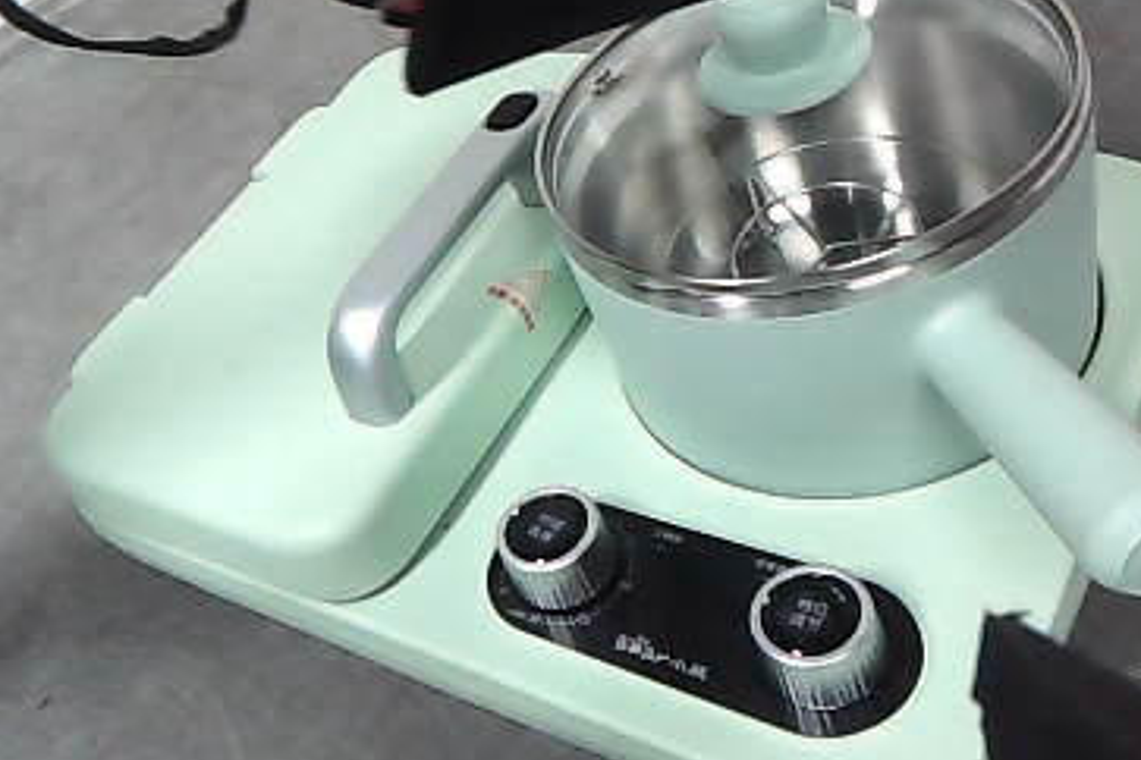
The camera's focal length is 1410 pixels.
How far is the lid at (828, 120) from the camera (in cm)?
39.0
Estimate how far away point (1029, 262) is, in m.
0.375
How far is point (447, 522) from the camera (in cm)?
46.8
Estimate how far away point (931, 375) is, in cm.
37.5
